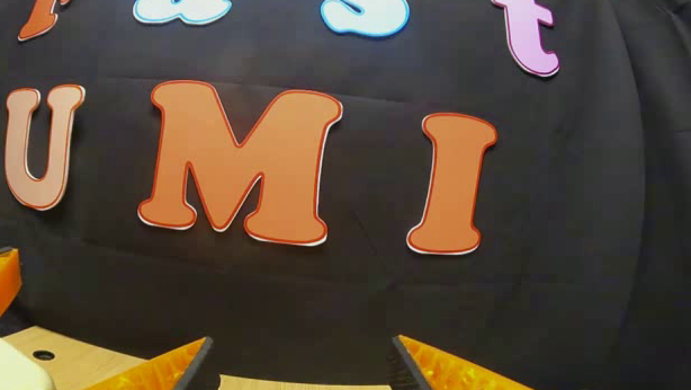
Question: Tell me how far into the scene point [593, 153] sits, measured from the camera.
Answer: approximately 30.3 inches

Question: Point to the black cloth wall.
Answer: [296, 298]

